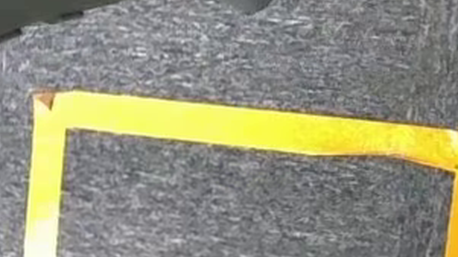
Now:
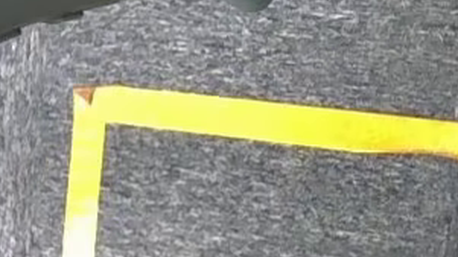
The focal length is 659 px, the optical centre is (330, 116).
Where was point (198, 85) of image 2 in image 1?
[157, 90]
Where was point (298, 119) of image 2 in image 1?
[256, 122]
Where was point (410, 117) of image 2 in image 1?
[364, 120]
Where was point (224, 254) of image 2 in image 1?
[184, 256]
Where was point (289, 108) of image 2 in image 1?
[247, 112]
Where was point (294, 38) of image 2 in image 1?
[251, 44]
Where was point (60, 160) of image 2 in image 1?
[20, 165]
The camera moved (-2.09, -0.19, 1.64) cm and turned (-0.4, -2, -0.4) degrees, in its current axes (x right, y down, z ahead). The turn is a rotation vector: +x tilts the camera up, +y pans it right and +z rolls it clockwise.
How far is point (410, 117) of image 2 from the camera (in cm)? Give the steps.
In image 1: (364, 120)
Lens distortion: small
With the camera's turn undone = (364, 120) rotated by (0.4, 2, 0.4) degrees = (387, 116)
Disparity in x = 387 - 410 = -23 px
Pixels from centre = 387 - 330 = 57 px
Depth = (focal length * move right - pixels from centre * move ahead) / disparity = (659 * (-2.09) - 57 * 1.64) / (-23) = (-1377.31 - 93.48) / (-23) = -1470.79 / (-23) = 63.9 cm
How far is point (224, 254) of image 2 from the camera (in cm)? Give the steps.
In image 1: (184, 256)
Lens distortion: small
With the camera's turn undone = (184, 256) rotated by (0.4, 2, 0.4) degrees = (207, 249)
Disparity in x = 207 - 224 = -17 px
Pixels from centre = 207 - 330 = -123 px
Depth = (focal length * move right - pixels from centre * move ahead) / disparity = (659 * (-2.09) - (-123) * 1.64) / (-17) = (-1377.31 - (-201.72)) / (-17) = -1175.59 / (-17) = 69.2 cm
